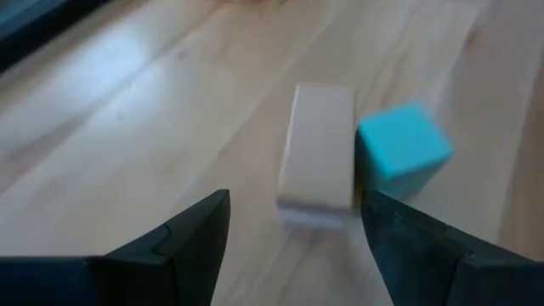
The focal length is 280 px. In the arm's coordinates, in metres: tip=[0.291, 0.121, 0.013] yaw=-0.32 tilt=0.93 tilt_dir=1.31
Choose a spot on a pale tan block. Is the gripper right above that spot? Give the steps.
Pale tan block: pixel (319, 153)
Spot straight below the gripper: (299, 203)
Gap right in the picture: about 0.009 m
Gap up in the picture: about 0.020 m
Picture right, in the arm's axes = (cos(yaw), sin(yaw)) = (cos(-0.32), sin(-0.32)) = (0.949, -0.315)
Picture up, in the arm's axes = (-sin(yaw), cos(yaw)) = (0.315, 0.949)
Move = gap right * picture right + gap up * picture up = 0.009 * (0.949, -0.315) + 0.020 * (0.315, 0.949) = (0.015, 0.016) m
Target = tip + move = (0.291, 0.121) + (0.015, 0.016) = (0.306, 0.137) m
Distance to move = sqrt(0.015^2 + 0.016^2) = 0.022 m
Lined up (within 0.02 m)? 0.022 >= 0.02, so no
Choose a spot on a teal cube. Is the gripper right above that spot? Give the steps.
Teal cube: pixel (401, 148)
Spot straight below the gripper: (299, 203)
Gap right in the picture: about 0.044 m
Gap up in the picture: about 0.021 m
Picture right, in the arm's axes = (cos(yaw), sin(yaw)) = (cos(-0.32), sin(-0.32)) = (0.949, -0.315)
Picture up, in the arm's axes = (-sin(yaw), cos(yaw)) = (0.315, 0.949)
Move = gap right * picture right + gap up * picture up = 0.044 * (0.949, -0.315) + 0.021 * (0.315, 0.949) = (0.048, 0.006) m
Target = tip + move = (0.291, 0.121) + (0.048, 0.006) = (0.339, 0.127) m
Distance to move = sqrt(0.048^2 + 0.006^2) = 0.048 m
Lined up (within 0.02 m)? 0.048 >= 0.02, so no
